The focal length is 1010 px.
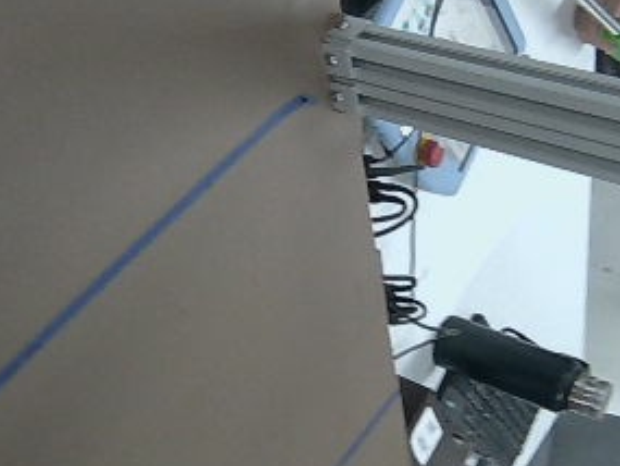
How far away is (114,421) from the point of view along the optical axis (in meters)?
0.652

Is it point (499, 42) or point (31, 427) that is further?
point (499, 42)

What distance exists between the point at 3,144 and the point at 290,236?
0.282 metres

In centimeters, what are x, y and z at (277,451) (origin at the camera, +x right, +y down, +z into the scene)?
(-2.7, 18.2, 83.9)

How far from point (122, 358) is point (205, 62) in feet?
0.631

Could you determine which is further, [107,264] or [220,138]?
[220,138]

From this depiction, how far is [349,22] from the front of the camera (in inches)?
27.95

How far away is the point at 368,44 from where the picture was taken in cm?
68.7

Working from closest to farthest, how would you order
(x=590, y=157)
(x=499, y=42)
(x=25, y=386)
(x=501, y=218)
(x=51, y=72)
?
(x=51, y=72) < (x=25, y=386) < (x=590, y=157) < (x=499, y=42) < (x=501, y=218)

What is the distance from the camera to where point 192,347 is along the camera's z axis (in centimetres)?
69.7

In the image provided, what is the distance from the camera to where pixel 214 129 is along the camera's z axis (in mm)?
646

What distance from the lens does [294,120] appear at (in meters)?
0.714

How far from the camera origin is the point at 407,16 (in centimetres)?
94.8

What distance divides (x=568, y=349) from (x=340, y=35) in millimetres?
1260

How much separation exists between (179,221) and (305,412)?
0.277m

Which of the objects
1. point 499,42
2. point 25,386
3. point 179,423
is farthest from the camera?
point 499,42

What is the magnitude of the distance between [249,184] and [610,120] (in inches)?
9.51

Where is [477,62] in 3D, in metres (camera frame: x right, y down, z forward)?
(0.109, -0.111, 0.653)

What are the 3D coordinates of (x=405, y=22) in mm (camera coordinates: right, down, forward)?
(91, -198, 953)

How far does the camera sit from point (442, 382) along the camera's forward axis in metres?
1.363

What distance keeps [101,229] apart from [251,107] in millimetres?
142

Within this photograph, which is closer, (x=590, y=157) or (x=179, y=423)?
(x=590, y=157)

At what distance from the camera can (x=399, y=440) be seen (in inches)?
41.04
